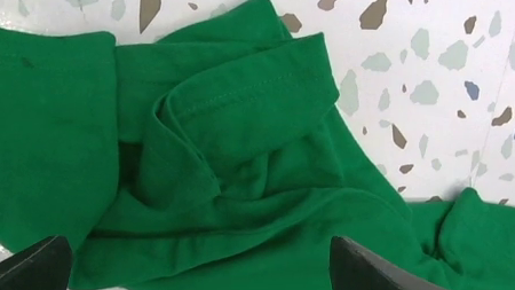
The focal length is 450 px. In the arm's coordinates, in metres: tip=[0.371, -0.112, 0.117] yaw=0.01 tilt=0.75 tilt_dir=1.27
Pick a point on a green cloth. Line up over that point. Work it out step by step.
Green cloth: pixel (196, 162)
Going straight down, the gripper lands at: (171, 211)
Offset right in the image ≈ 0.011 m
Offset up in the image ≈ 0.021 m
Image right, in the arm's axes = (cos(yaw), sin(yaw)) = (cos(0.01), sin(0.01)) = (1.000, 0.010)
Image up, in the arm's axes = (-sin(yaw), cos(yaw)) = (-0.010, 1.000)
Move = offset right * image right + offset up * image up = 0.011 * (1.000, 0.010) + 0.021 * (-0.010, 1.000) = (0.011, 0.021) m
Goal = tip + move = (0.371, -0.112) + (0.011, 0.021) = (0.382, -0.091) m
Length of the move = sqrt(0.011^2 + 0.021^2) = 0.024 m
Lined up before the move (within 0.02 m)? 0.024 >= 0.02, so no
